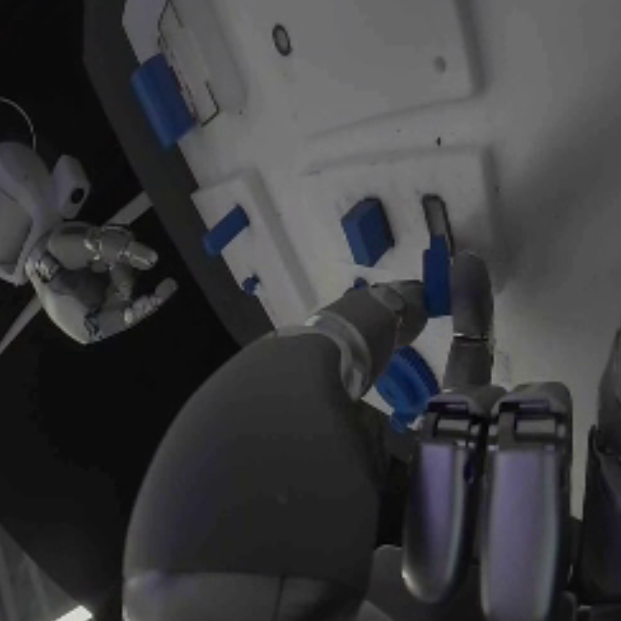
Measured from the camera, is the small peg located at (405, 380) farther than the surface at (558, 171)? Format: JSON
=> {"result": true}
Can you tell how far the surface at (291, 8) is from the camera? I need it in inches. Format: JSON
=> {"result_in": 5.2}
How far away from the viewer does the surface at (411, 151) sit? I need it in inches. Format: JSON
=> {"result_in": 5.3}
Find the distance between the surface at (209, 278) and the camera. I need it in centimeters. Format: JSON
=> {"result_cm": 61.3}
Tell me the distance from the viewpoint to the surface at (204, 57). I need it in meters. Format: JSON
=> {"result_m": 0.190}
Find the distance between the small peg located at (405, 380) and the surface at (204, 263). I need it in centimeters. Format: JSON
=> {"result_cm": 44.6}
